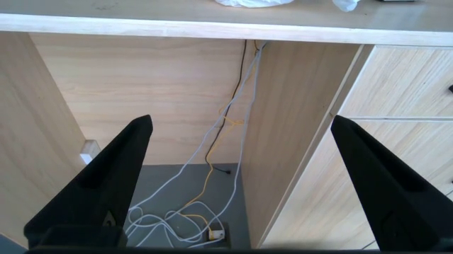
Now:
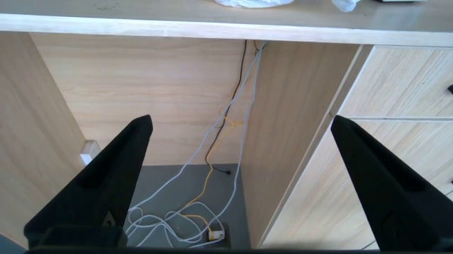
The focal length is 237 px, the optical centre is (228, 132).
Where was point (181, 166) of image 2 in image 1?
[181, 166]
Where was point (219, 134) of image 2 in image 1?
[219, 134]
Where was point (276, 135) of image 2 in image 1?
[276, 135]
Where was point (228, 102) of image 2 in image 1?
[228, 102]
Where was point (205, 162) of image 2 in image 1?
[205, 161]
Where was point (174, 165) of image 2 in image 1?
[174, 164]
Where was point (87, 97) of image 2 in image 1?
[87, 97]
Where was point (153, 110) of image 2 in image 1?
[152, 109]
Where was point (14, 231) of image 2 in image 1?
[14, 231]
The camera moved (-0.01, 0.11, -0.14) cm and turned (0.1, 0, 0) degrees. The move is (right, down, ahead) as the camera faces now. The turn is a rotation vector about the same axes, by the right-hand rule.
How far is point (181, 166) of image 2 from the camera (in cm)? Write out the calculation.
Match in image 1: (181, 166)
Lens distortion: small
Without the rotation = (181, 166) rotated by (-0.1, 0, 0) degrees = (181, 166)
Disparity in x = 181 - 181 = 0 px, too small to triangulate
Depth by eye ~ 133.0 cm
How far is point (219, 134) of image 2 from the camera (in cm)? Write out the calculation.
Match in image 1: (219, 134)
Lens distortion: small
Without the rotation = (219, 134) rotated by (-0.1, 0, 0) degrees = (219, 134)
Disparity in x = 219 - 219 = 0 px, too small to triangulate
Depth by eye ~ 117.8 cm
